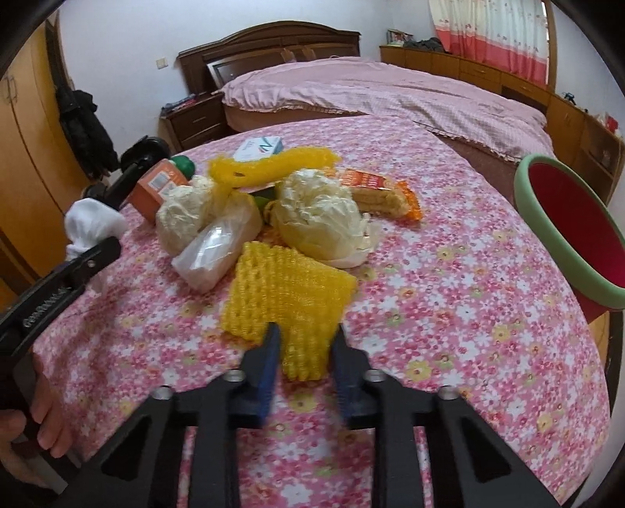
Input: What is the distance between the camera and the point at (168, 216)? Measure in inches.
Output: about 5.9 inches
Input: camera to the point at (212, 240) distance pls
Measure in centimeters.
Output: about 14.3 centimeters
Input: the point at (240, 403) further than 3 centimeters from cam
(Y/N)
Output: Y
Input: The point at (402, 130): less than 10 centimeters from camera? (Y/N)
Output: N
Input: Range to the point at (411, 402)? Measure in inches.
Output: about 2.6 inches
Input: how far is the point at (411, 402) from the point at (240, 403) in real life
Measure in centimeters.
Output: about 5.6 centimeters
